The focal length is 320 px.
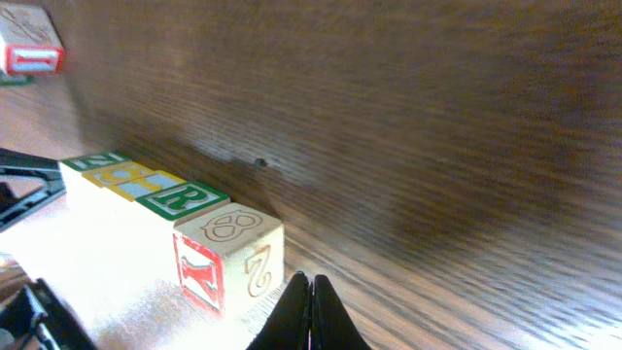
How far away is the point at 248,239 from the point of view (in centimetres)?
11.2

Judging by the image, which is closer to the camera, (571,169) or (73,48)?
(571,169)

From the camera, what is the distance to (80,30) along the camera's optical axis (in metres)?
0.188

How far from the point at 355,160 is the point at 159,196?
9.0 centimetres

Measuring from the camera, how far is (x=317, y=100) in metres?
0.099

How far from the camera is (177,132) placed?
15.3 cm

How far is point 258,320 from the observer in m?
0.156

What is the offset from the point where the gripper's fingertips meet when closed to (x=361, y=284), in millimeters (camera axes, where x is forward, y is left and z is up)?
(14, -18, -3)

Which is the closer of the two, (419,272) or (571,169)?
(571,169)

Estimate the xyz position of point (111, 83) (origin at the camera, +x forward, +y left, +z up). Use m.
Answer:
(0.182, 0.115, 0.053)

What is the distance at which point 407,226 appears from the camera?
0.092 m

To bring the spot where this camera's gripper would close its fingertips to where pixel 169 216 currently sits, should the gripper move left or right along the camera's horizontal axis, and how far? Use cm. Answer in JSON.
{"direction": "left", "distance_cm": 5.4}

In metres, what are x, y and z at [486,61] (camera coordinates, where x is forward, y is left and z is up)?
(0.069, -0.040, 0.025)

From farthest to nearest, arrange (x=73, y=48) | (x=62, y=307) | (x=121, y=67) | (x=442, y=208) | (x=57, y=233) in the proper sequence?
(x=62, y=307) > (x=57, y=233) > (x=73, y=48) > (x=121, y=67) > (x=442, y=208)

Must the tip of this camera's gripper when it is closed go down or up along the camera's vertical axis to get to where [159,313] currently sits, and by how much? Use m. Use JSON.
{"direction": "down", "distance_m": 0.069}

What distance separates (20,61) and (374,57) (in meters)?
0.235

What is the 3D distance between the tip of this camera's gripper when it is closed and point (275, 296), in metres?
0.053

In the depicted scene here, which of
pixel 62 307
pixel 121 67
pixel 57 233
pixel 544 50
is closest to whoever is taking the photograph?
pixel 544 50

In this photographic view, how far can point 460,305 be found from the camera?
89 mm

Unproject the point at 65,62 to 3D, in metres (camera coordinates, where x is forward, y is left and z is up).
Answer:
(0.215, 0.167, 0.077)

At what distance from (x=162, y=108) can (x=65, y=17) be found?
11.1 centimetres

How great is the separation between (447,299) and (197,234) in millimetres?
84

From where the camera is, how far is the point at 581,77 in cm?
6.1

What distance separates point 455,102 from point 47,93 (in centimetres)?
31.1

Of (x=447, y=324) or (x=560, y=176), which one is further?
(x=447, y=324)

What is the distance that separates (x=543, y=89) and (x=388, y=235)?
0.178 feet

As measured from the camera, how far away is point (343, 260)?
4.35 inches
